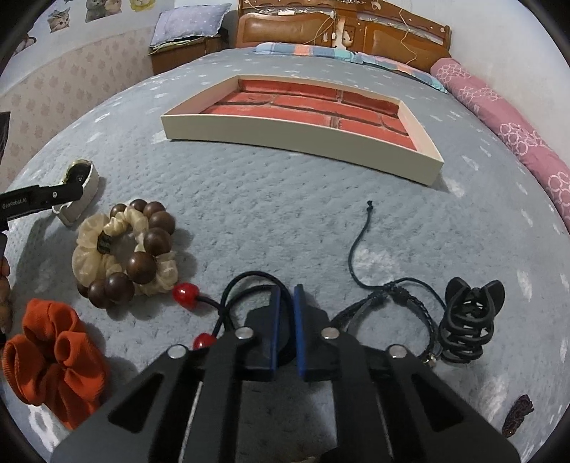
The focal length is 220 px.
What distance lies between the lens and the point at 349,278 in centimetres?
13.2

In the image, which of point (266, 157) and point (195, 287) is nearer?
point (195, 287)

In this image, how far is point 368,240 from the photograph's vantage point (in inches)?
5.93

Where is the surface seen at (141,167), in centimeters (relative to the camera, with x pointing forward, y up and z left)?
(20.1, 7.5, 16.2)

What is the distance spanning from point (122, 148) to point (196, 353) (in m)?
0.304

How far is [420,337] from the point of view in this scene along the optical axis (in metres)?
0.106

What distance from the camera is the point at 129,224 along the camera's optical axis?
0.439 feet

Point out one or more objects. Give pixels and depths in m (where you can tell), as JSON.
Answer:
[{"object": "beige scrunchie", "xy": [131, 249]}, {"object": "cream tray", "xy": [299, 133], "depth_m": 0.198}, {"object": "orange scrunchie", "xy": [53, 360]}, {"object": "pink bolster", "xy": [505, 131]}, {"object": "black cord bracelet", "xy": [392, 299]}, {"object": "black hair tie", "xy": [246, 285]}]

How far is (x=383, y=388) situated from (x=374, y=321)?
0.058 m

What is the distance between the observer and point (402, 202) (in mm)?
179

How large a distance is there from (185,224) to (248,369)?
12.1 centimetres

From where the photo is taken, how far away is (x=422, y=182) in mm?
199

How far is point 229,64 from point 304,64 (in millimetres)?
314

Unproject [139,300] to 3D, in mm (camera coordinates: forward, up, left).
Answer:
(113, -42, 93)

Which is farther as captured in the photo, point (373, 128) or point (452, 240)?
point (373, 128)

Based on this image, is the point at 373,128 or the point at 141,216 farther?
the point at 373,128

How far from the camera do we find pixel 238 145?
0.223 metres

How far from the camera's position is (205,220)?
155mm
